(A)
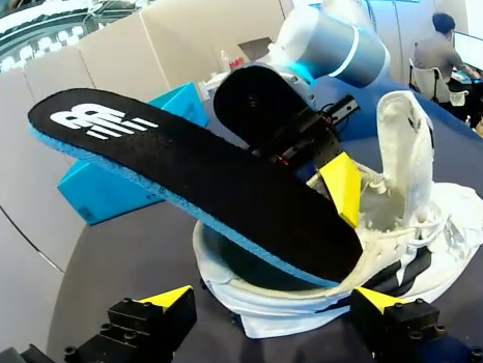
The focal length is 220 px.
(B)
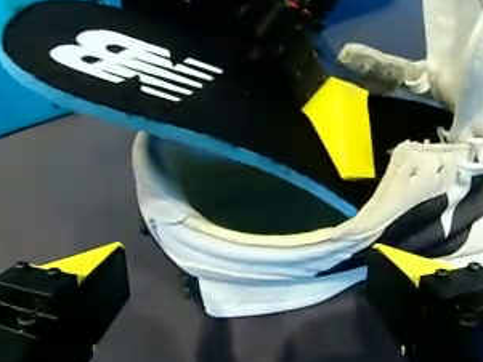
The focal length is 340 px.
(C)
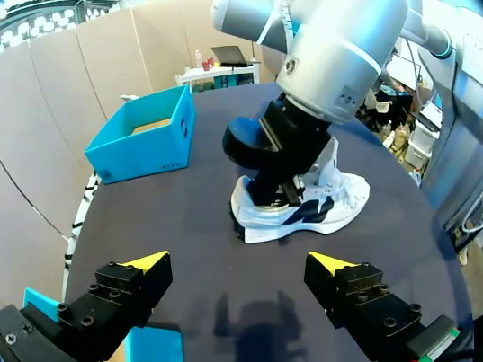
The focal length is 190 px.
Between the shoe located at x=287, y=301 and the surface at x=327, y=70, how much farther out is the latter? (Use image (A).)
Approx. 6 inches.
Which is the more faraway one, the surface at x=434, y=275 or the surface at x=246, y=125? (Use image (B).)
The surface at x=246, y=125.
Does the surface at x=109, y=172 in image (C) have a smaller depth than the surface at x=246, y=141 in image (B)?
No.
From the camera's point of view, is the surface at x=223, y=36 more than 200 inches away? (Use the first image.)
No.
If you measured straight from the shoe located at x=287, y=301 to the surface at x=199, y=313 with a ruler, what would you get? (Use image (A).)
Approx. 5 inches.
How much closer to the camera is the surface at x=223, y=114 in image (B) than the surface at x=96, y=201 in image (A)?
12 inches.
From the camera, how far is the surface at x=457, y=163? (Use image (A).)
Approx. 9 inches.
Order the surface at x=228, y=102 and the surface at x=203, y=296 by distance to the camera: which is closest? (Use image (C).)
The surface at x=203, y=296.
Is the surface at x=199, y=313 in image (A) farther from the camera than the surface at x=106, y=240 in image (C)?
No.
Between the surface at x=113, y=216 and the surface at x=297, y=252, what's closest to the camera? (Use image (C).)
The surface at x=297, y=252.
